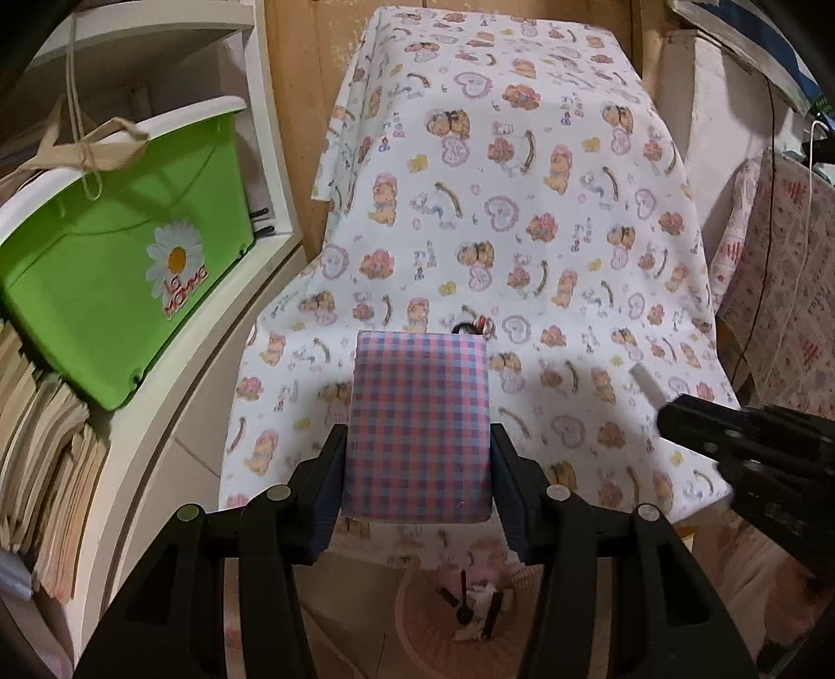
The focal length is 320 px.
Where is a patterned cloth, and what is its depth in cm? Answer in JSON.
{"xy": [418, 428], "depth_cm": 10.6}
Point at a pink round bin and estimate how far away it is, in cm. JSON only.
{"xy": [416, 604], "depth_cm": 36.2}
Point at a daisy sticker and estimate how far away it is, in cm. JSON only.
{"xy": [178, 269], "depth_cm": 32.5}
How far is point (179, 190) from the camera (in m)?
0.284
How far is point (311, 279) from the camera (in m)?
0.293
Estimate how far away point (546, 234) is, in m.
0.284
